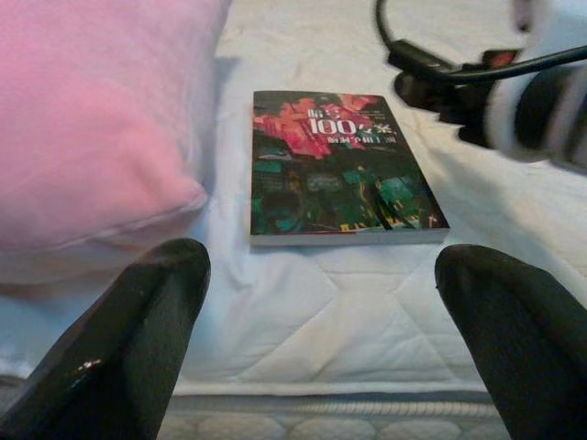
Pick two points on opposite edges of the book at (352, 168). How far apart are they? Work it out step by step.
Physical size ≈ 13.9 cm
Opposite edges: (252, 168), (419, 168)
Apparent size = 419 - 252 = 167 px
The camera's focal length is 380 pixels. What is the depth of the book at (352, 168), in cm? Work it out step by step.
Depth = focal length × physical size / apparent size = 380 × 13.9 / 167 = 31.6 cm
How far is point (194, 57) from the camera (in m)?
0.26
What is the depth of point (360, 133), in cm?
34.8
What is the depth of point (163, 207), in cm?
15.1
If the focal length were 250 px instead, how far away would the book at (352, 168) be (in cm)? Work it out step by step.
Depth = focal length × physical size / apparent size = 250 × 13.9 / 167 = 20.8 cm
